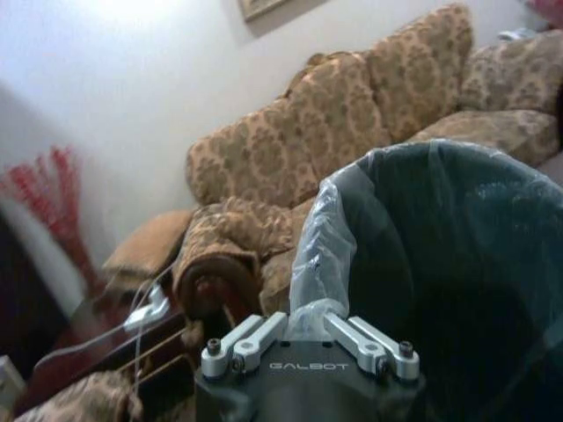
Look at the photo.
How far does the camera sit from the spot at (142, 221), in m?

The spot at (142, 221) has a depth from the camera of 2.09 meters.

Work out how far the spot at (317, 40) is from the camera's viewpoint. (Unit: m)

By my estimate, the spot at (317, 40) is 2.11 meters from the camera.

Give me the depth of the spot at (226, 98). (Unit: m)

The spot at (226, 98) has a depth from the camera of 2.05 meters.

